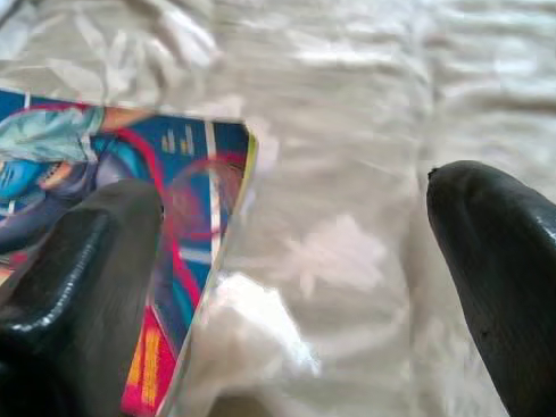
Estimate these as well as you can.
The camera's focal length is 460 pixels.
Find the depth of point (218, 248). 22 centimetres
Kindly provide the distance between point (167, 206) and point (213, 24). 17 centimetres
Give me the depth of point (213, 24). 34 centimetres
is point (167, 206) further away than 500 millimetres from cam no
